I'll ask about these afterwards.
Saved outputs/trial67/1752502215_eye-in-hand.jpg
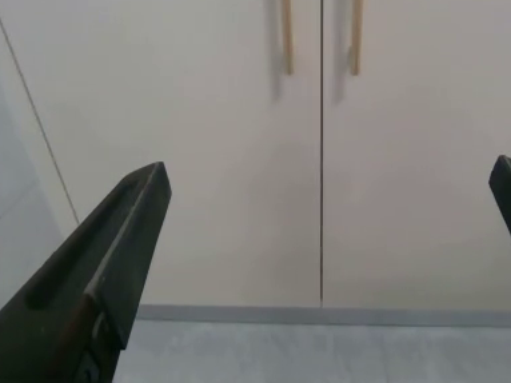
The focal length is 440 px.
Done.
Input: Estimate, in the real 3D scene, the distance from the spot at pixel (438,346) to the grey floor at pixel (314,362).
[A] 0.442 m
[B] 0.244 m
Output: B
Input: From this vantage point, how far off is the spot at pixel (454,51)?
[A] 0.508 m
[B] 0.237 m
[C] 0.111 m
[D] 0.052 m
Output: A
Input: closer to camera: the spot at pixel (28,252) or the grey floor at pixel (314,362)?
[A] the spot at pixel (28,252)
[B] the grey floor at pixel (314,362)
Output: A
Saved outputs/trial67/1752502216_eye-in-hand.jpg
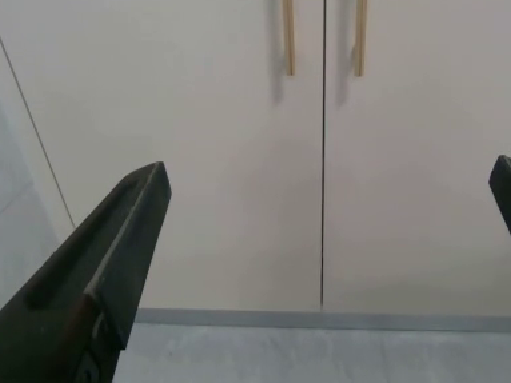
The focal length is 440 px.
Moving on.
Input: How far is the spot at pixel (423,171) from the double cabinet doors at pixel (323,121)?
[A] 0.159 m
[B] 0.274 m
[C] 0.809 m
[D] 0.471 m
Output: A
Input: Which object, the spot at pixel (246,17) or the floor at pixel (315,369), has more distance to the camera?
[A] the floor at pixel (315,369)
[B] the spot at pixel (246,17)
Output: A
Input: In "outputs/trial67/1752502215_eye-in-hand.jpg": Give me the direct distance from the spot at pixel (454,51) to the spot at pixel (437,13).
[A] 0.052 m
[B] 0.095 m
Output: A
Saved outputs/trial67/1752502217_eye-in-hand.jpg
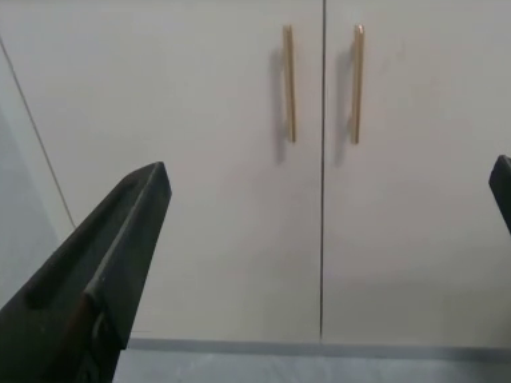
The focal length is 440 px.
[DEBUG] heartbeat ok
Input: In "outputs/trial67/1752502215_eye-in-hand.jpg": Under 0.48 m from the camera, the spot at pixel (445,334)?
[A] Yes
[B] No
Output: B
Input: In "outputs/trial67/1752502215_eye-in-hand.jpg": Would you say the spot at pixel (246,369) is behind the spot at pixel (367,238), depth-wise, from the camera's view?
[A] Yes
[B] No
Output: A
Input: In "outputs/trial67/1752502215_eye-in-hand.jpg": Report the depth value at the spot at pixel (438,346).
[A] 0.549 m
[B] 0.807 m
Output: B
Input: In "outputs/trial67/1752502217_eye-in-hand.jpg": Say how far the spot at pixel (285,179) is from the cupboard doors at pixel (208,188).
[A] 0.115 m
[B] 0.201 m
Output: A
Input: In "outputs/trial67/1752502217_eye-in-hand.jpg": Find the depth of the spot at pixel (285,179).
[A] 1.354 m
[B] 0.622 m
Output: B
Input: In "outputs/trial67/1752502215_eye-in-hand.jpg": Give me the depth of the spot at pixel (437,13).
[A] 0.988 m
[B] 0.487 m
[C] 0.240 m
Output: B
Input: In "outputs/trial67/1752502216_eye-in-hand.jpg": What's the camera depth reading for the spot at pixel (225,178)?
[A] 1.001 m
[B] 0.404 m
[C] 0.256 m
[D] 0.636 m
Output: D
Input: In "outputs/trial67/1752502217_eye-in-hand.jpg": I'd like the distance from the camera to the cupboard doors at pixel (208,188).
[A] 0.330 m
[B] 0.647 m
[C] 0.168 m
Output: B
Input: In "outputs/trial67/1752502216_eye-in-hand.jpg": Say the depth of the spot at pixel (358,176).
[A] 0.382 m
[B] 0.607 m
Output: B
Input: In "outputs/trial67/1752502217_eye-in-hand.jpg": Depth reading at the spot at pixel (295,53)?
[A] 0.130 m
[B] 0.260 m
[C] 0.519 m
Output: C
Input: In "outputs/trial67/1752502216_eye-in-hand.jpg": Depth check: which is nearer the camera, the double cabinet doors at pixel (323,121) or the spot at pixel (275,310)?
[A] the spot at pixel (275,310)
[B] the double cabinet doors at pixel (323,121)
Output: B
